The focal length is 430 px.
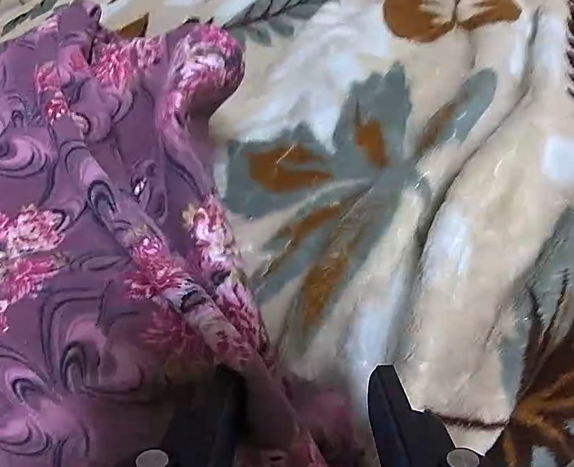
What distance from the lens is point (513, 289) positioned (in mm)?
149

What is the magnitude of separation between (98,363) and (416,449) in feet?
0.342

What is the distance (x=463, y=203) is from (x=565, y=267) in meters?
0.050

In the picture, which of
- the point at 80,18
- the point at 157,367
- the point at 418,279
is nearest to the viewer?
the point at 157,367

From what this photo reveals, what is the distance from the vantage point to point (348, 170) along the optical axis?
0.652 feet

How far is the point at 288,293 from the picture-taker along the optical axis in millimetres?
173

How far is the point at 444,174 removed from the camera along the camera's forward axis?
17.2cm

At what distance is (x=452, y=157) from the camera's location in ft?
0.578

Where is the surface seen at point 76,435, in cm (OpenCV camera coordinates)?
(-7.2, 6.6, 12.2)

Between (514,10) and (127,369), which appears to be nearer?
(127,369)

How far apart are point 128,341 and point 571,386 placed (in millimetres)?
164

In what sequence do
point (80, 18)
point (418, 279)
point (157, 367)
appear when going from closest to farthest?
point (157, 367), point (418, 279), point (80, 18)

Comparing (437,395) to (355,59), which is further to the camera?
(355,59)

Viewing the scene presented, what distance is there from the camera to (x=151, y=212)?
140 millimetres

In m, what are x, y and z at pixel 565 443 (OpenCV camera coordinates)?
(0.110, 0.080, 0.129)

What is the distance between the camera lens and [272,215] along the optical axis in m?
0.196

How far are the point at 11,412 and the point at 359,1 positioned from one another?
319mm

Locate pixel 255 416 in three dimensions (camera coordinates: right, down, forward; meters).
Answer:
(-0.009, 0.047, 0.105)

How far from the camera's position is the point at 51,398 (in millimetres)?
126

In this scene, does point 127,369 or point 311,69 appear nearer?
point 127,369

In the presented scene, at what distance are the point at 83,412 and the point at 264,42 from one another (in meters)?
0.248

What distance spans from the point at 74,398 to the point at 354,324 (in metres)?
0.103

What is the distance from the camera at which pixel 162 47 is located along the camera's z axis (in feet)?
0.556
